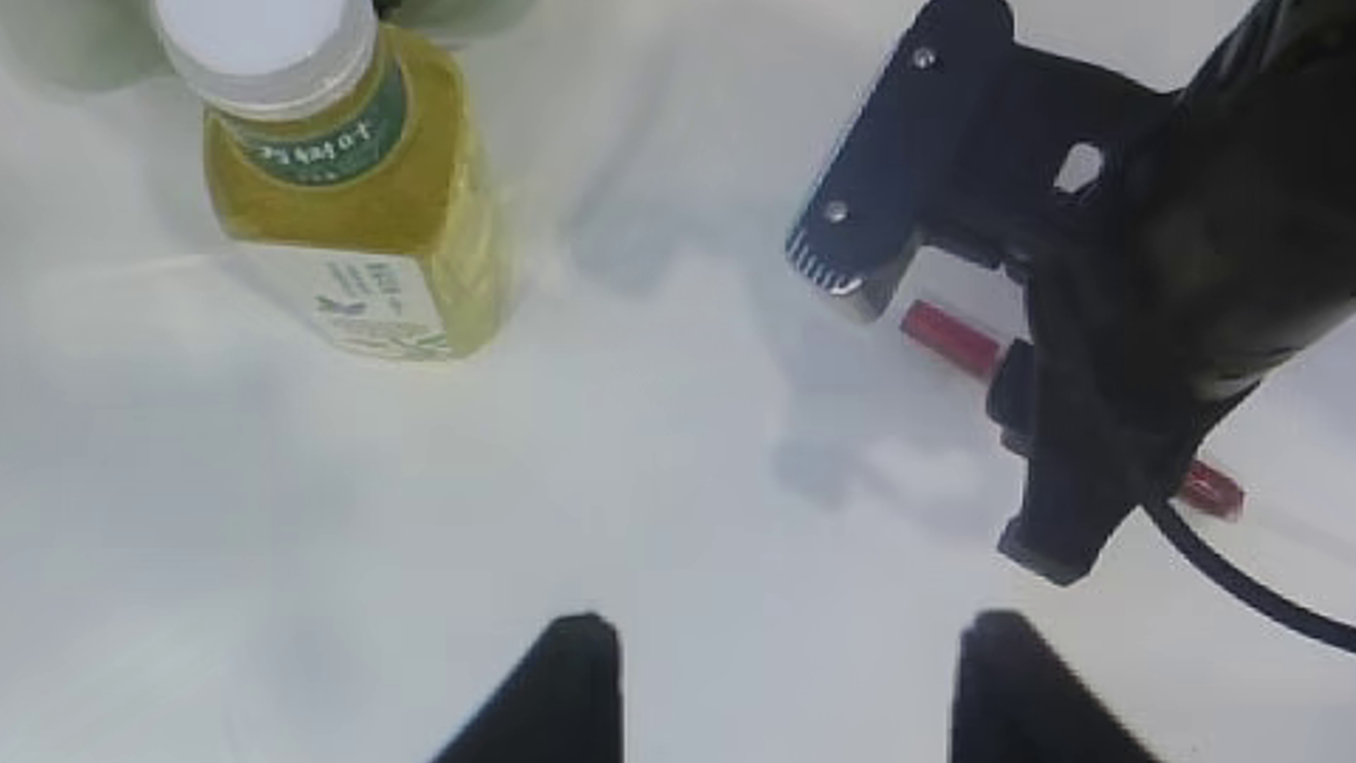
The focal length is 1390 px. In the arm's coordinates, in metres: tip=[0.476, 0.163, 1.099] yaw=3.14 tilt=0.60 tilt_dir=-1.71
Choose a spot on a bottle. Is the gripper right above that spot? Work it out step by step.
Bottle: at (346, 176)
Spot straight below the gripper: (680, 669)
Gap right in the picture ~ -0.084 m
Gap up in the picture ~ 0.112 m
Picture right, in the arm's axes = (cos(yaw), sin(yaw)) = (cos(3.14), sin(3.14)) = (-1.000, 0.002)
Picture up, in the arm's axes = (-sin(yaw), cos(yaw)) = (-0.002, -1.000)
Move = gap right * picture right + gap up * picture up = -0.084 * (-1.000, 0.002) + 0.112 * (-0.002, -1.000) = (0.084, -0.112) m
New position = tip + move = (0.476, 0.163) + (0.084, -0.112) = (0.560, 0.051) m
Length of the move = sqrt(0.084**2 + (-0.112)**2) = 0.140 m
Lined up (within 0.02 m)? 0.140 >= 0.02, so no
